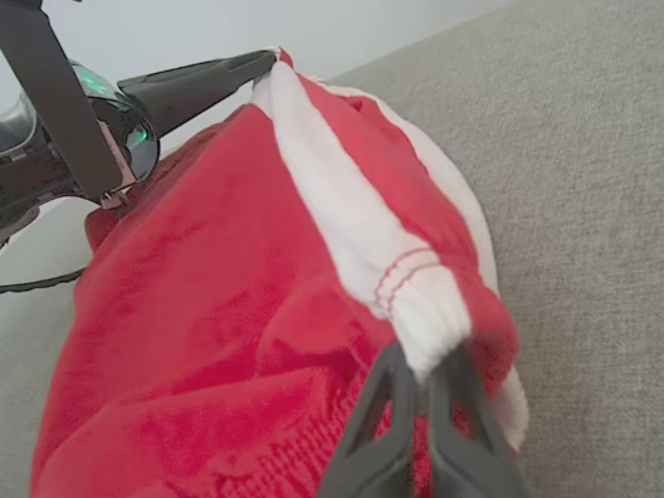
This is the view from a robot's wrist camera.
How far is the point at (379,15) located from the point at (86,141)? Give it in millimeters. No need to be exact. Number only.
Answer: 341
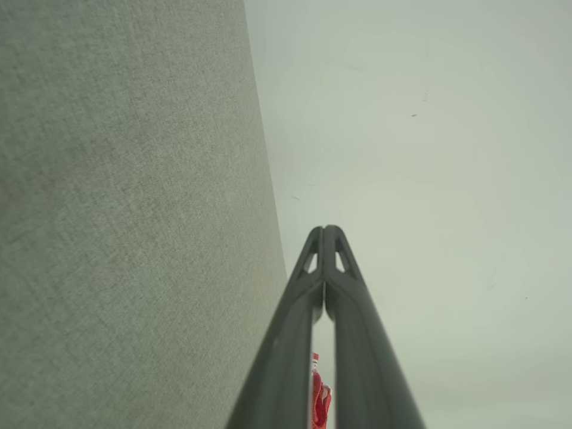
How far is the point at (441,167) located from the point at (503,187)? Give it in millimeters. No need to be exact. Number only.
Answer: 105
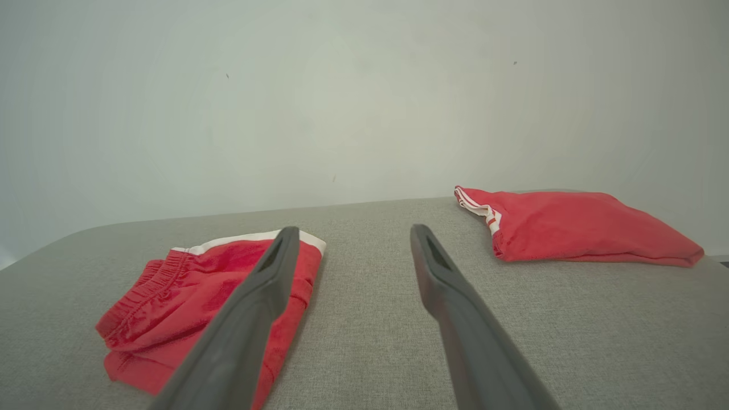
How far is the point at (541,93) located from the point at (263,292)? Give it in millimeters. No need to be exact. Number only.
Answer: 688
